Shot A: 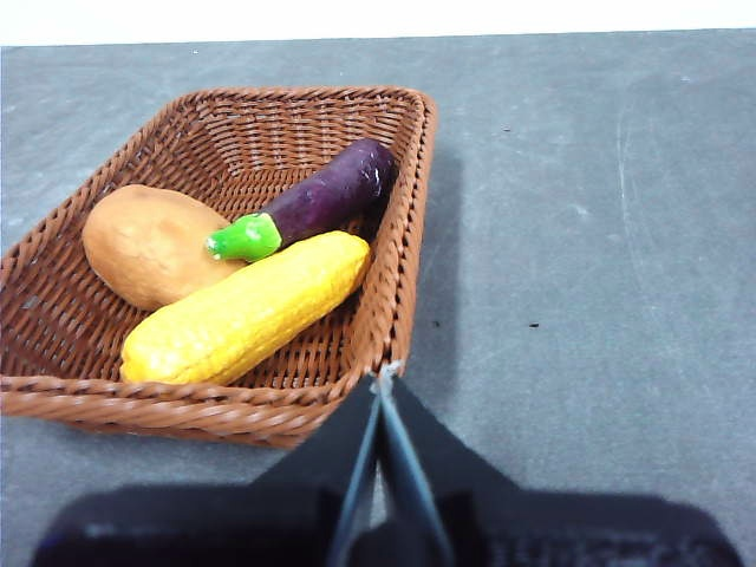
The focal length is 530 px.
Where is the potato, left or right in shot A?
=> left
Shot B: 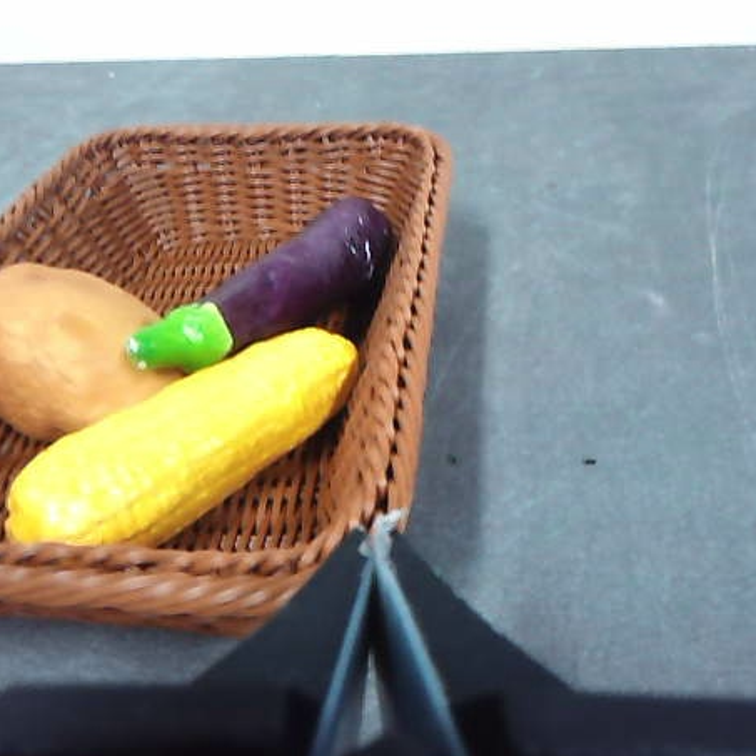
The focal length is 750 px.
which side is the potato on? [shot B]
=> left
